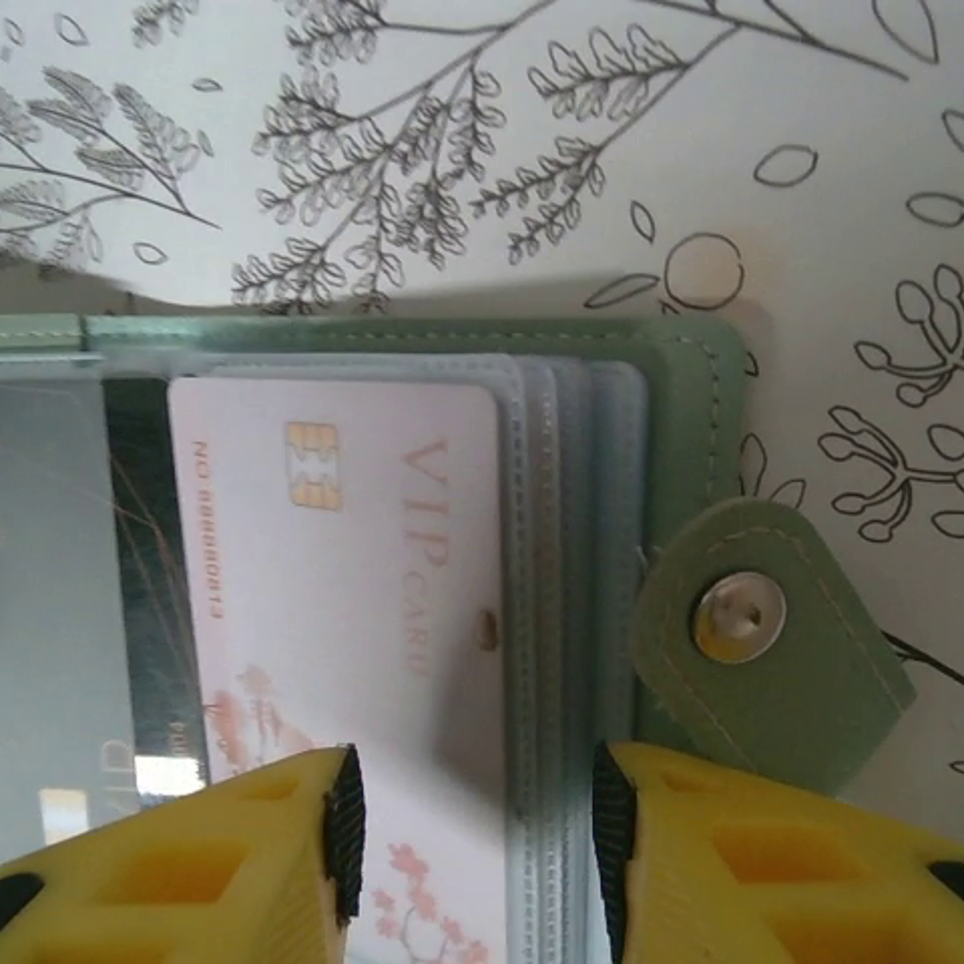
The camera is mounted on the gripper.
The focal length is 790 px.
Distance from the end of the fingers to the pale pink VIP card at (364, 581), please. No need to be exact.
1 inch.
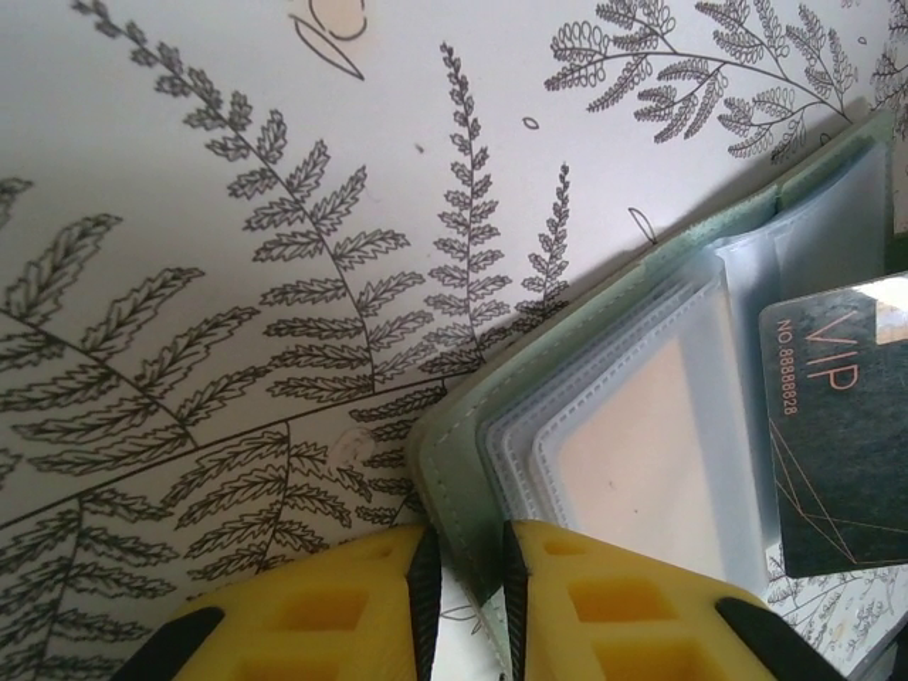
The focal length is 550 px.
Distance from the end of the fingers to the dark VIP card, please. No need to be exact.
4 inches.
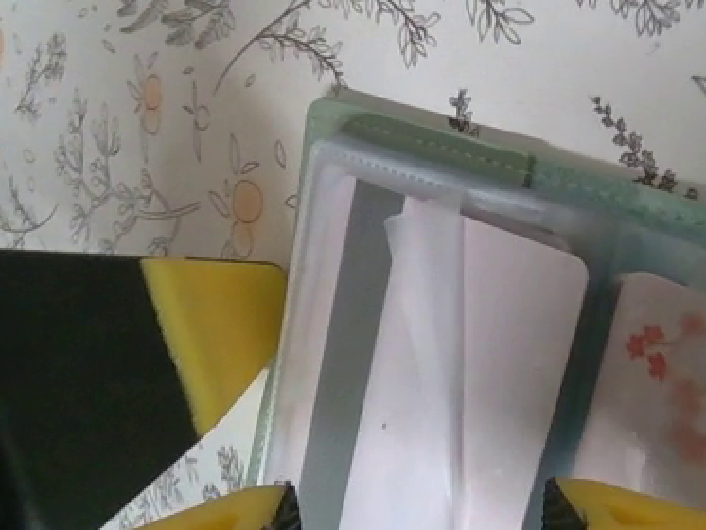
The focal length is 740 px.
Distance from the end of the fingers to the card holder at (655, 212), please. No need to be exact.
2 inches.
